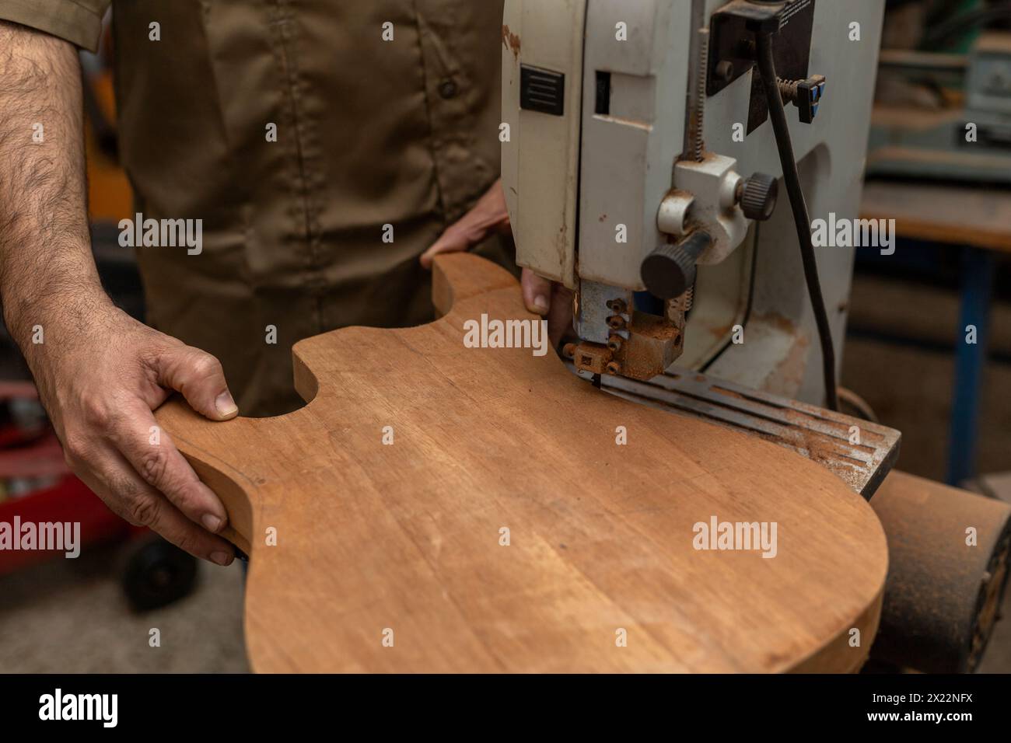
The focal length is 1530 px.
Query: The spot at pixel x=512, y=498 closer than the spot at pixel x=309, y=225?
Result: Yes
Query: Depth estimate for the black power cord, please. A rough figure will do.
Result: Around 38 inches
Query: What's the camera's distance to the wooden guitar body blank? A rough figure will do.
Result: Around 35 inches
